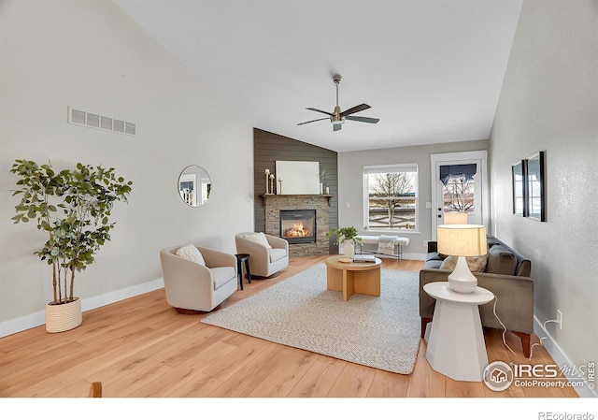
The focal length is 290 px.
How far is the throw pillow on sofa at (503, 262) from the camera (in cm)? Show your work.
Edge pixels: (486, 261), (517, 261)
True size: about 26.2 cm
Size in pixels = 517 - 486 = 31 px
Distance from the camera = focal length * true size / size in pixels = 290 * 26.2 / 31 = 245.1 cm
